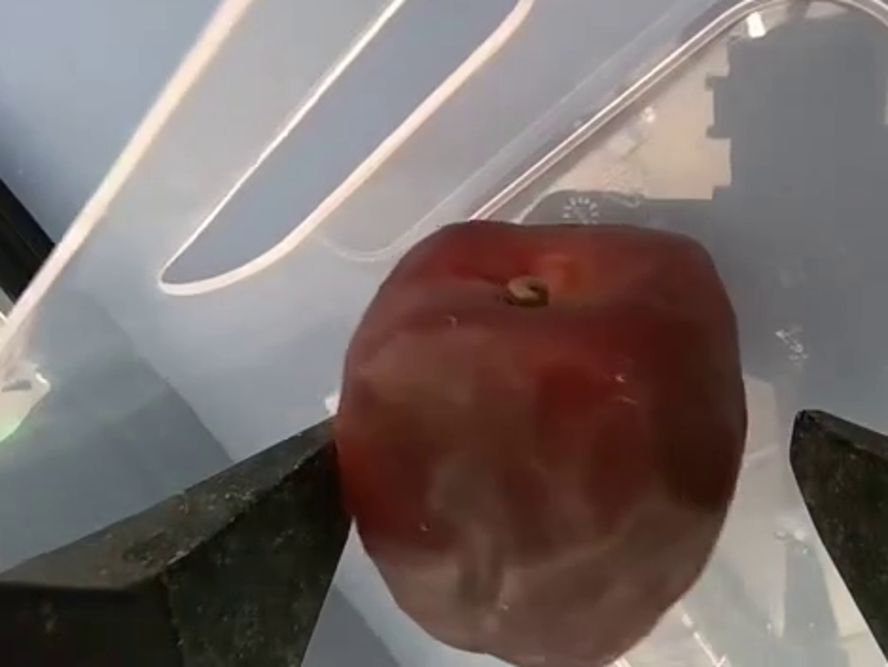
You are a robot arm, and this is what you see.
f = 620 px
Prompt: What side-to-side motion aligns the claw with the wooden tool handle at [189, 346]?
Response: I can't see the wooden tool handle here.

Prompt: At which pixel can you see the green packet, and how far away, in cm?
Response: I don't see a green packet.

